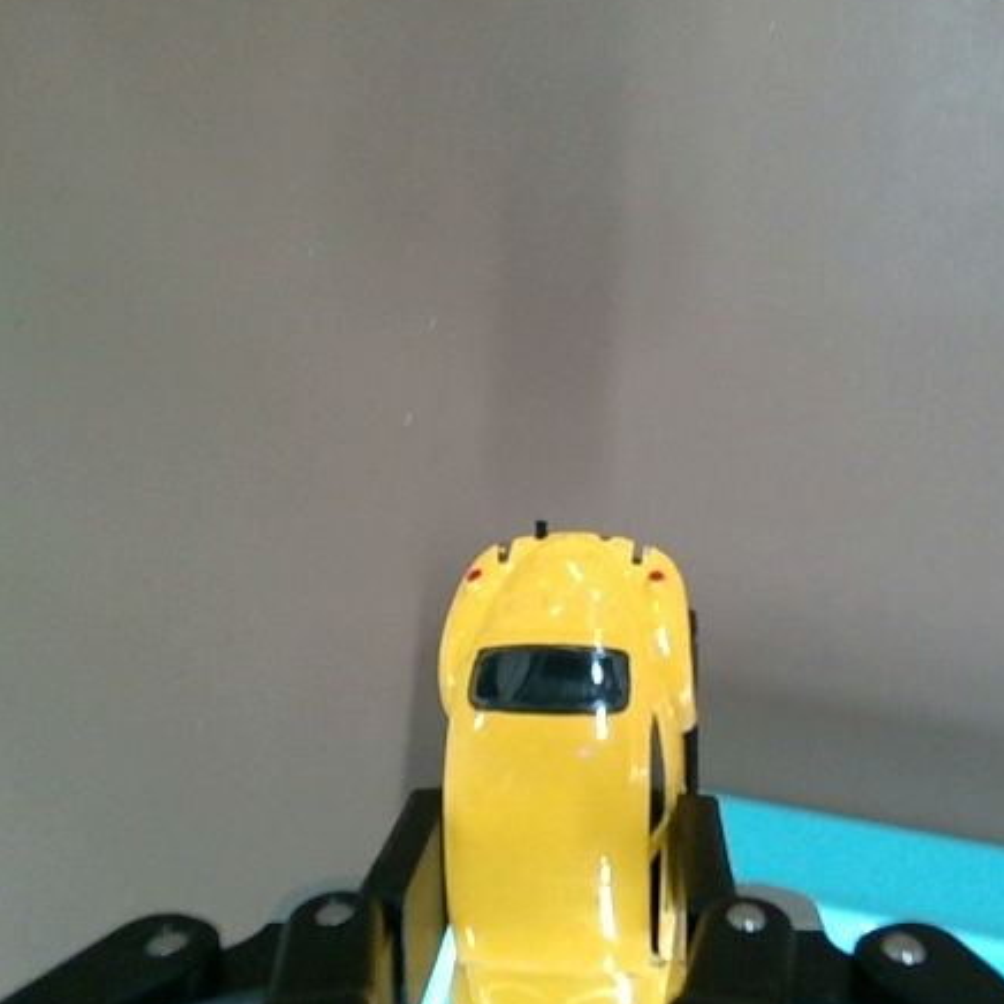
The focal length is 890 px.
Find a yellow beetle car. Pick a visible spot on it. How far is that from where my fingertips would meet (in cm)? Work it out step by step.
Where the fingertips would meet: at (568, 846), depth ≈ 16.4 cm
Yellow beetle car: at (567, 634), depth ≈ 14.4 cm
Forward = object depth - fingertip depth = 14.4 - 16.4 = -2.0 cm
Right of the fingertips ≈ 0.1 cm
Down from the fingertips ≈ -4.2 cm
Distance = √(forward² + right² + down²) = √((-2.0)² + 0.1² + (-4.2)²) = 4.7 cm
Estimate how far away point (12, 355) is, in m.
0.401
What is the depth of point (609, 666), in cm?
14.2
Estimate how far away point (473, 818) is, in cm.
14.1
